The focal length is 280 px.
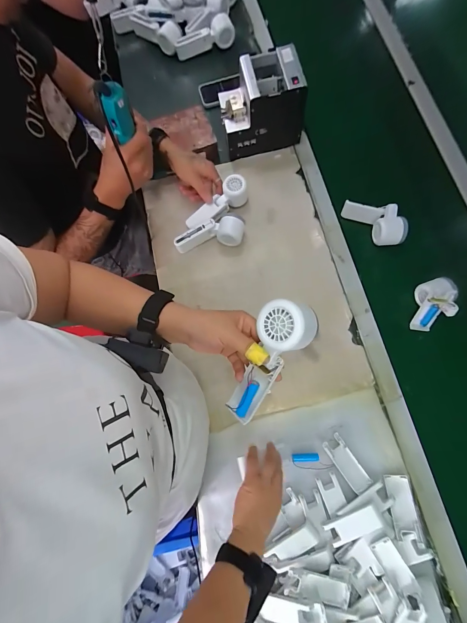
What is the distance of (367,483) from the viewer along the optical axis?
48.6cm

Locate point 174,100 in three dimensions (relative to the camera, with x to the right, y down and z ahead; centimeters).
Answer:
(-16.8, -60.8, 84.6)

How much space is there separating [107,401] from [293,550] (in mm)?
457

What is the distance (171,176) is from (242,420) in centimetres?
62.5

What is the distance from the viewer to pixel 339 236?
0.647 metres

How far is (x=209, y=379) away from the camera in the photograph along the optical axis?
57.8 cm

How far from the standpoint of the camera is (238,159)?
72.1 centimetres

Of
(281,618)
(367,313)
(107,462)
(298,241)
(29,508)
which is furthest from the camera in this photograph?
(298,241)

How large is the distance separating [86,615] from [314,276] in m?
0.598

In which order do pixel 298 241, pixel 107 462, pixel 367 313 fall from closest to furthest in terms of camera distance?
pixel 107 462, pixel 367 313, pixel 298 241

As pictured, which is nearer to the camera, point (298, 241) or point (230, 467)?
point (230, 467)

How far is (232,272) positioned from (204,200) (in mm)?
186

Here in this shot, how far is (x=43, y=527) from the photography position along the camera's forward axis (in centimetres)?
16.7

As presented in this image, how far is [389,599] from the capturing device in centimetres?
41.2

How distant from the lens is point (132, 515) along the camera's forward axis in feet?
0.694

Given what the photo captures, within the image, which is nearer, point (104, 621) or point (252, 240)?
point (104, 621)

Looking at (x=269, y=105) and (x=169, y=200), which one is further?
(x=169, y=200)

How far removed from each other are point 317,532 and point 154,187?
2.695ft

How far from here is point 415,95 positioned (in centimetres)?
74.3

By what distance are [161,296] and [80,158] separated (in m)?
0.484

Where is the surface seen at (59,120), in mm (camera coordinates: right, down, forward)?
(-350, -383, 591)

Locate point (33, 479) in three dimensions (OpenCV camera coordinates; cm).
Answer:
(-12.6, 10.6, 17.2)

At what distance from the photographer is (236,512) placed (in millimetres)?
419
